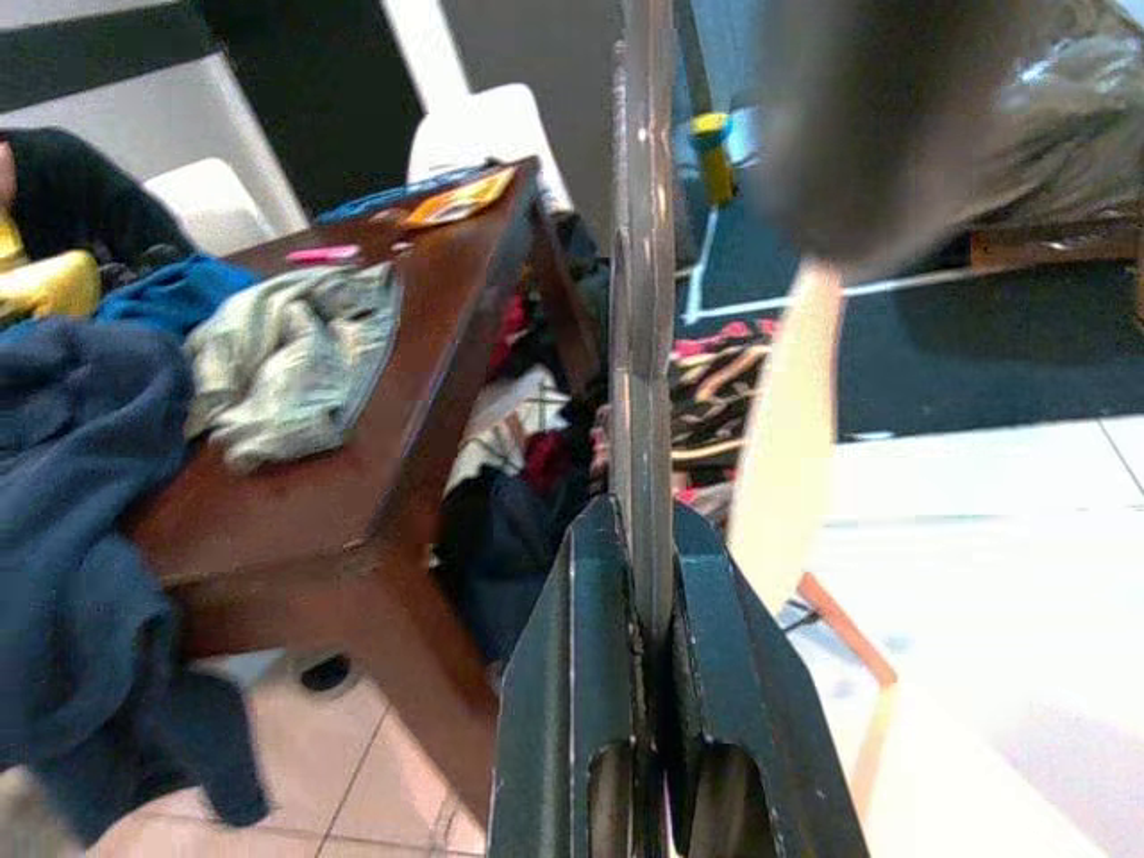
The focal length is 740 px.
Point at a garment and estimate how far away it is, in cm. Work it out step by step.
Position in the image: (288, 358)
Endpoints: (195, 371), (381, 366)
Size in the image = sqrt((381 - 195)^2 + (371 - 366)^2) = 186 px
Actual size ≈ 12.5 cm
Distance = focal length * actual size / size in the image = 740 * 12.5 / 186 = 49.7 cm
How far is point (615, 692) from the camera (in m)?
0.07
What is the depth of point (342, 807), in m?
1.09
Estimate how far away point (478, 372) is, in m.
0.51
